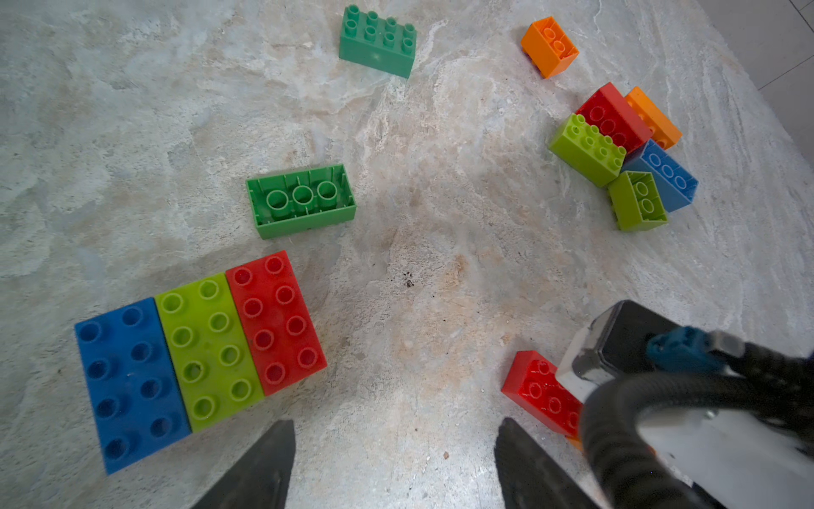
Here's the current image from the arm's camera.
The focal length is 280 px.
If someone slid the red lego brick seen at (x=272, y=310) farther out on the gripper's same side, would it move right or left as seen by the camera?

left

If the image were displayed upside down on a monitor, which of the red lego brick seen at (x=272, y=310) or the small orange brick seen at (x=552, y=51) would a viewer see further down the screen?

the small orange brick

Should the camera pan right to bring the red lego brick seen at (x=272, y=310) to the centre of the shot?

no

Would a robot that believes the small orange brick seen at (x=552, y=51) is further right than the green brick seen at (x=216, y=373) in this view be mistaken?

no

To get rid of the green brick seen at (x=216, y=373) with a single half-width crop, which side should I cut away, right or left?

left

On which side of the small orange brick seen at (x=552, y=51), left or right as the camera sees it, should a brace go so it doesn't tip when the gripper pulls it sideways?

left

